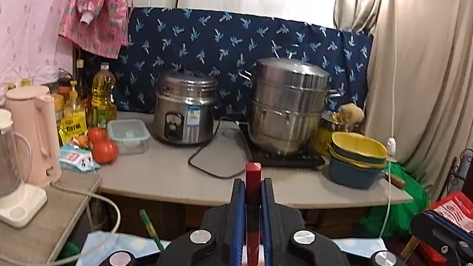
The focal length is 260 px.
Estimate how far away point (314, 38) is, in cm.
118.1
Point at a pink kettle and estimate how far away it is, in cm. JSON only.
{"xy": [34, 134], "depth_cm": 46.8}
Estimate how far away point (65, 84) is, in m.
0.891
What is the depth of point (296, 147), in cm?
94.3
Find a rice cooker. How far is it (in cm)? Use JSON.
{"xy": [185, 113], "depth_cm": 91.4}
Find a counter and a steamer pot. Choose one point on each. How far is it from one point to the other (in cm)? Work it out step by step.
Counter: pixel (183, 173), depth ≈ 79.5 cm
Steamer pot: pixel (289, 105), depth ≈ 86.9 cm
Difference in the image plane ≈ 40.0 cm
Depth difference = 86.9 − 79.5 = 7.4 cm
Total distance = √(difference in the image plane² + depth difference²) = √(40.0² + 7.4²) = 40.7 cm
